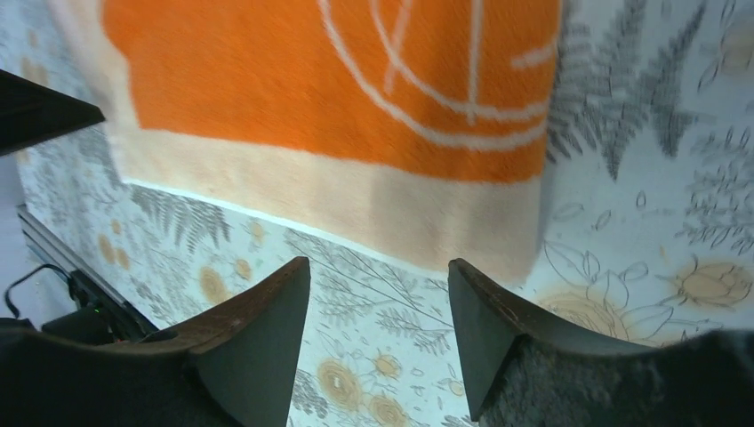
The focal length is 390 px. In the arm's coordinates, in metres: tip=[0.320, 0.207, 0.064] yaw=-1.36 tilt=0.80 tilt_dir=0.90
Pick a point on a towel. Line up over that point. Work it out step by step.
Towel: at (341, 116)
Where the gripper would land: (433, 230)
Offset right in the image ≈ -0.048 m
Offset up in the image ≈ 0.052 m
Image right, in the arm's axes = (cos(yaw), sin(yaw)) = (cos(-1.36), sin(-1.36)) = (0.209, -0.978)
Image up, in the arm's axes = (-sin(yaw), cos(yaw)) = (0.978, 0.209)
Move = offset right * image right + offset up * image up = -0.048 * (0.209, -0.978) + 0.052 * (0.978, 0.209) = (0.041, 0.058) m
Goal = tip + move = (0.320, 0.207) + (0.041, 0.058) = (0.361, 0.265) m
Length of the move = sqrt(0.041^2 + 0.058^2) = 0.071 m
Lined up already (within 0.02 m)? 0.071 >= 0.02, so no
